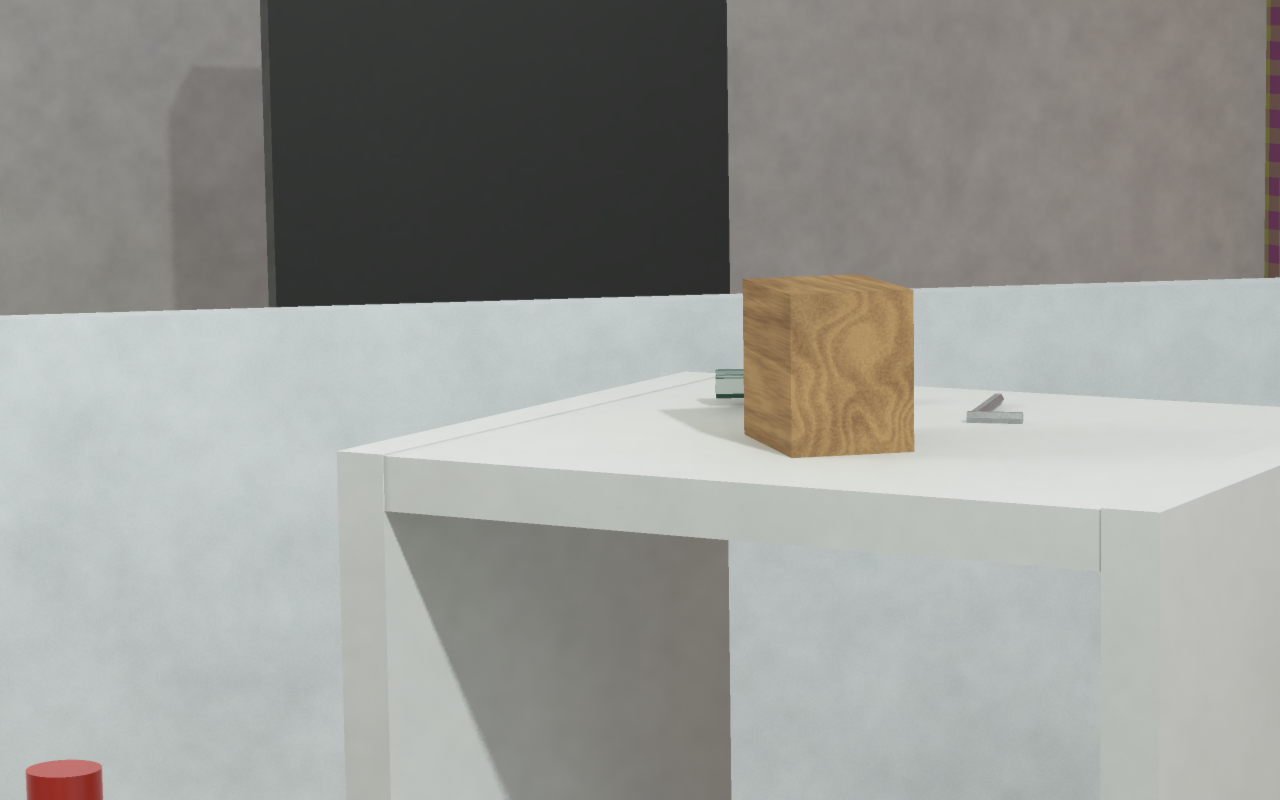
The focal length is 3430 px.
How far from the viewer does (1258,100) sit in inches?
168.47

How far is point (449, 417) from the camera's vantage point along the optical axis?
1.576m

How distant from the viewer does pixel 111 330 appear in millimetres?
1549

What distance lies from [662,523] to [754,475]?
30mm

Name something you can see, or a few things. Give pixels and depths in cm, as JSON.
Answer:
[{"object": "block", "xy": [828, 365], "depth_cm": 103.0}]

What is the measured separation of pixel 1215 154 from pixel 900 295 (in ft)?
10.833

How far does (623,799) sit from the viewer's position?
1.186m

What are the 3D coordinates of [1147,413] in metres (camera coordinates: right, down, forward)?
(0.165, 0.004, 1.117)

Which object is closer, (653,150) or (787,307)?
(787,307)

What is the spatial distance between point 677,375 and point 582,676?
0.426 feet

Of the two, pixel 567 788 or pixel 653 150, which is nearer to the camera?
pixel 567 788

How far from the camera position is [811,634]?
161.4 centimetres

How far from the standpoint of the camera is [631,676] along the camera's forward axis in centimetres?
118.6

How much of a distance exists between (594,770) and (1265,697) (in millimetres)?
263

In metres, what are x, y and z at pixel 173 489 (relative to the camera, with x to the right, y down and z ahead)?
(-0.212, 0.041, 1.562)

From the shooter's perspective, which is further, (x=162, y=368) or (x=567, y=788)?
(x=162, y=368)

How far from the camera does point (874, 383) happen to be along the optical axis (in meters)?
1.035

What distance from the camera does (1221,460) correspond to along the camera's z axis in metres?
1.014
